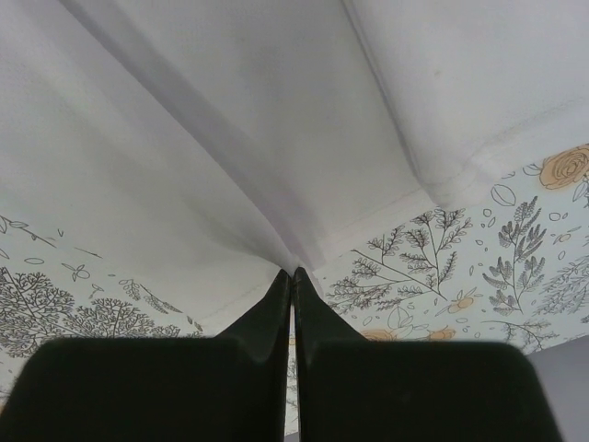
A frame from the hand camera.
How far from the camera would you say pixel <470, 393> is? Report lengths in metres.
0.030 meters
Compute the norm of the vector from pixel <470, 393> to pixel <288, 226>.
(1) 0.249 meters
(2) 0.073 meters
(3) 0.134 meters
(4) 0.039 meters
(3) 0.134 meters
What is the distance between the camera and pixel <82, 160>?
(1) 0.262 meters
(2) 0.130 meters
(2) 0.130 meters
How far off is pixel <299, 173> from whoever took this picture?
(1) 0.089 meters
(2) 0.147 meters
(2) 0.147 meters
